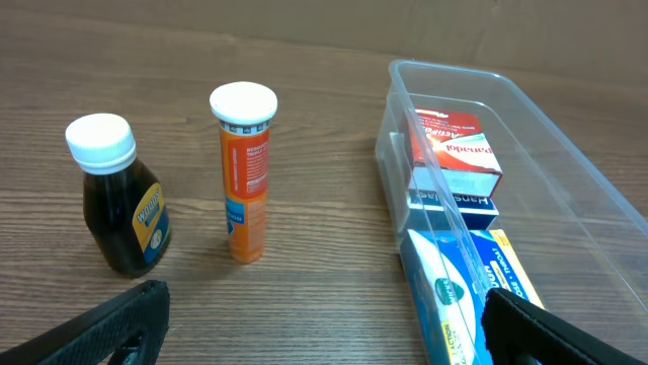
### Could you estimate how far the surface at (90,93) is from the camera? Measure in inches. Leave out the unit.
15

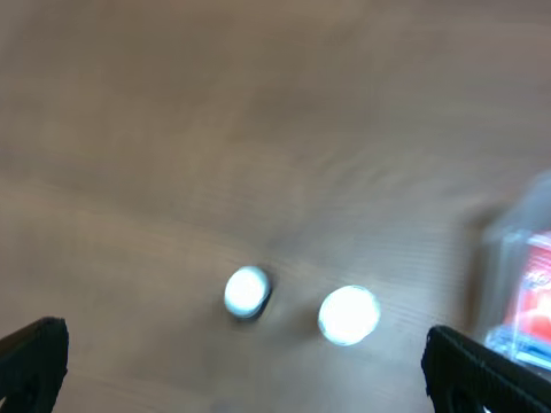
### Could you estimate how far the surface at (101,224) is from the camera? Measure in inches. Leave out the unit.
17

